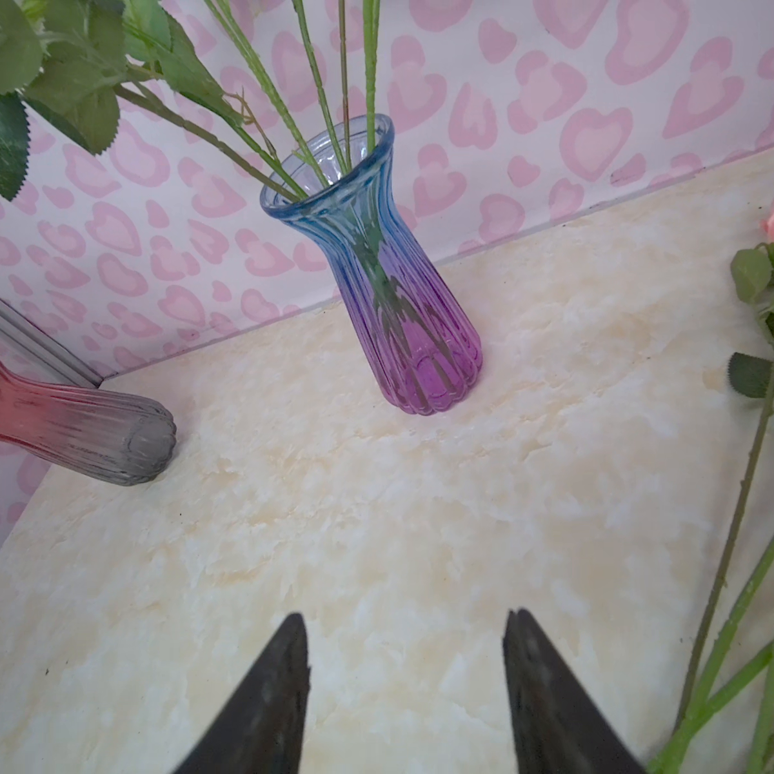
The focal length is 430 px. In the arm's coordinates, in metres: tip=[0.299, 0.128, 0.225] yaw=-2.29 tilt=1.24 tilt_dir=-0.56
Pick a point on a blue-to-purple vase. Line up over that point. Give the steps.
Blue-to-purple vase: pixel (404, 315)
Spot straight below the gripper: (564, 741)
Gap right in the image ≈ -0.043 m
Gap up in the image ≈ 0.244 m
Image right, in the arm's axes = (cos(yaw), sin(yaw)) = (cos(-2.29), sin(-2.29)) = (-0.659, -0.752)
Image up, in the arm's axes = (-sin(yaw), cos(yaw)) = (0.752, -0.659)
Move = gap right × image right + gap up × image up = -0.043 × (-0.659, -0.752) + 0.244 × (0.752, -0.659) = (0.212, -0.128) m
Target = tip + move = (0.299, 0.128) + (0.212, -0.128) = (0.511, 0.000) m
Distance to move = √(0.212² + (-0.128)²) = 0.248 m
Lined up to begin with (within 0.02 m)? 0.248 ≥ 0.02, so no
